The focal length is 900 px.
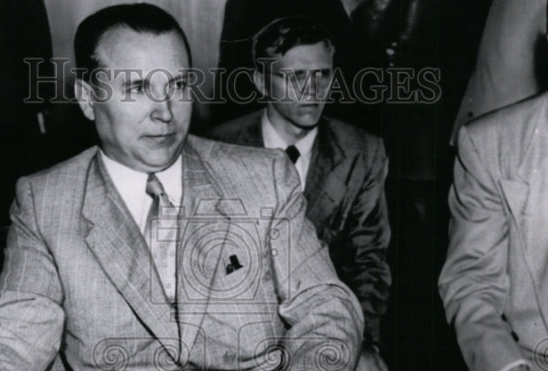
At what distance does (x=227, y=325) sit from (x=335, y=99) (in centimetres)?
70

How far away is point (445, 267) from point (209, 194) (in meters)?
0.70

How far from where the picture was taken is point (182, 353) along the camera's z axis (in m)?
2.47

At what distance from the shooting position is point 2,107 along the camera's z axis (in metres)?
2.48

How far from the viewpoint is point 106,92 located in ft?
8.11

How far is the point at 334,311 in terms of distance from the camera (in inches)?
100

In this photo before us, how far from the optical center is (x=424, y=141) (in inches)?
101

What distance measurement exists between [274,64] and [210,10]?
23 cm

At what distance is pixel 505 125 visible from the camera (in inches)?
102

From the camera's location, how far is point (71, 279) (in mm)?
2431

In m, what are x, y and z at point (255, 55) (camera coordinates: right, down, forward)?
(-0.05, -0.36, 2.52)

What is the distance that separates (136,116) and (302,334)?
0.76 metres

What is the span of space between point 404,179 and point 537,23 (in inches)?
22.6

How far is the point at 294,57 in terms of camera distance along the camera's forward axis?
2.54 m

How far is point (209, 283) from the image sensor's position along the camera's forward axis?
249 centimetres

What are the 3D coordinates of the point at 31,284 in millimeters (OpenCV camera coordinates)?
(-665, 271, 2424)

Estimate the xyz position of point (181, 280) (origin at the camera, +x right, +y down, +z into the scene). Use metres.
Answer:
(-0.26, 0.26, 2.48)

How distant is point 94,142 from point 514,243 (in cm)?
122
